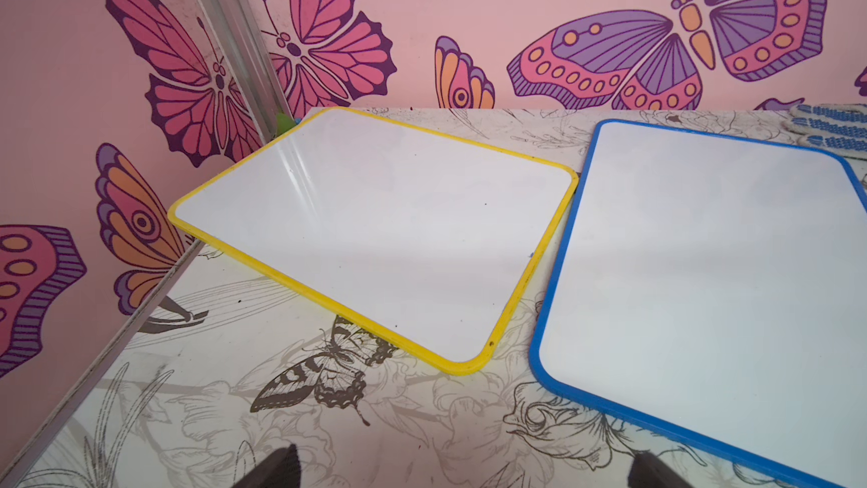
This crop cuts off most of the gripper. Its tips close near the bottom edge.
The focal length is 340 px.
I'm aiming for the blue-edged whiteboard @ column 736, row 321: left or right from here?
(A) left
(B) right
B
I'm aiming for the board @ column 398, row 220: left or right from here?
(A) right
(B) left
B
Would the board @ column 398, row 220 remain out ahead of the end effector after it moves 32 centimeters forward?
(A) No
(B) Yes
A
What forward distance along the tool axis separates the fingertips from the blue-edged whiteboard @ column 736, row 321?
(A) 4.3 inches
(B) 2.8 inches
A
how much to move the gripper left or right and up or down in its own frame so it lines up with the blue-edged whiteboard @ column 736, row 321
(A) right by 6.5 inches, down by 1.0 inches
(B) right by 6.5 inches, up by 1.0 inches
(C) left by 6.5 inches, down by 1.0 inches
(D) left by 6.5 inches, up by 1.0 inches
A
